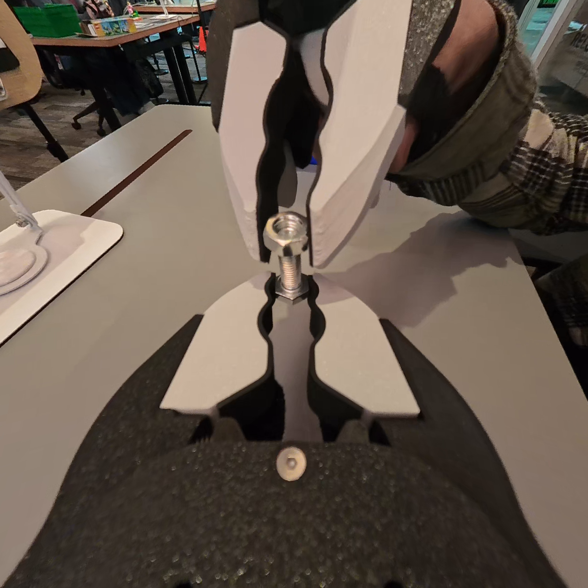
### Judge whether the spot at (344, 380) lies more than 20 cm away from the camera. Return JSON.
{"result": false}

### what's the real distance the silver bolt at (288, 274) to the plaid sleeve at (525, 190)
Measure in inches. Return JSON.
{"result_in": 10.3}

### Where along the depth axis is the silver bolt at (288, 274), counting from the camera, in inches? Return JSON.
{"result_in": 4.4}

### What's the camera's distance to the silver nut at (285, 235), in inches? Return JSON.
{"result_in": 3.6}

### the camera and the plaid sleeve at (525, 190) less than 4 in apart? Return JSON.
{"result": false}

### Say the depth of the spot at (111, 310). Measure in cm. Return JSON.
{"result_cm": 26.1}

